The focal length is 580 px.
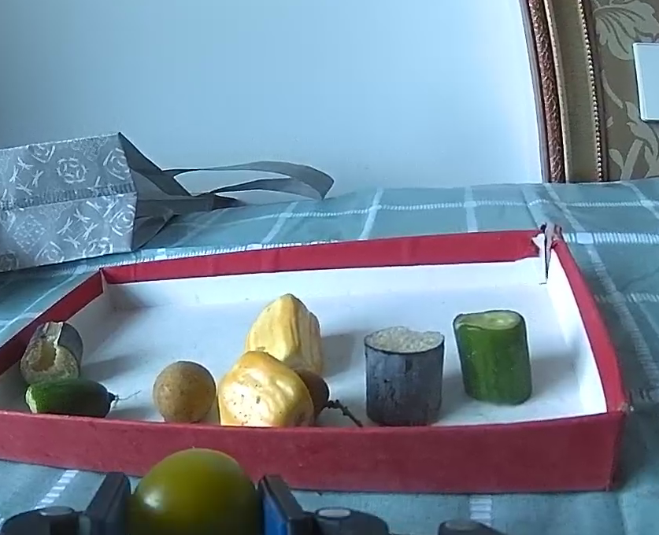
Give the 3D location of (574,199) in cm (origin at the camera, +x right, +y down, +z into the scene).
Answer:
(23.7, -6.9, 52.8)

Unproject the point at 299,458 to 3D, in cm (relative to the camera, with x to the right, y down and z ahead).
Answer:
(-0.9, 6.7, 20.1)

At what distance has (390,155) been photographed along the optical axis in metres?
0.762

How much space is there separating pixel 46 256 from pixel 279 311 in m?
0.334

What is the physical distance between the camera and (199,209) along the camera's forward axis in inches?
25.47

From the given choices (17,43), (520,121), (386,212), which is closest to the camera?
(386,212)

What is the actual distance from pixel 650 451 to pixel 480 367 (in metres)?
0.083

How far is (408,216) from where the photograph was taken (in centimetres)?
52.4

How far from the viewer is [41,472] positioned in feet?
0.775

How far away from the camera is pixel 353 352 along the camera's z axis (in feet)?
1.004

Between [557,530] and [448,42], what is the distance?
641mm

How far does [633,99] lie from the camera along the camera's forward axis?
1.964 feet

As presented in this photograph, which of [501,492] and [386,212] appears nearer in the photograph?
[501,492]

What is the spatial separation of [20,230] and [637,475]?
21.75 inches

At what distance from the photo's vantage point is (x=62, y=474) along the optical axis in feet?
0.770

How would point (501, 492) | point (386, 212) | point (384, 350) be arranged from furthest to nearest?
point (386, 212)
point (384, 350)
point (501, 492)

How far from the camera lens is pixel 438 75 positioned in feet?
2.344

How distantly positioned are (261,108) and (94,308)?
18.05 inches

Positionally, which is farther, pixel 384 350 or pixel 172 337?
pixel 172 337

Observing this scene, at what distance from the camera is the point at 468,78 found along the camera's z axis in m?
0.709

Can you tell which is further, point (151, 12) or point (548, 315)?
point (151, 12)

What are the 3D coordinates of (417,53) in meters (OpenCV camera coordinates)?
(0.121, -0.270, 0.709)

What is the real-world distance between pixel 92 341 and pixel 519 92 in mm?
593
